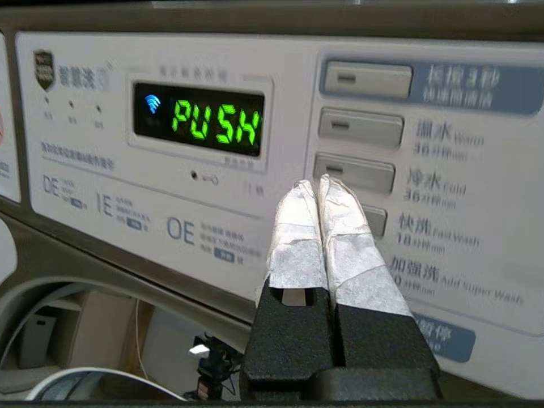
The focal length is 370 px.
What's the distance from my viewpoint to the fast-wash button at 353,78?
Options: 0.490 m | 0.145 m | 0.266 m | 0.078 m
0.145 m

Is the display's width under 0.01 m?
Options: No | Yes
No

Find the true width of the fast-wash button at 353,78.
0.012 m

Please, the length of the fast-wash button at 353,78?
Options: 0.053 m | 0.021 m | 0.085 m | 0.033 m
0.033 m

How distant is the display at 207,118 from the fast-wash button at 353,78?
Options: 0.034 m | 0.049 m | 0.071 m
0.071 m

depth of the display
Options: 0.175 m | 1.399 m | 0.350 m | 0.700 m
0.175 m

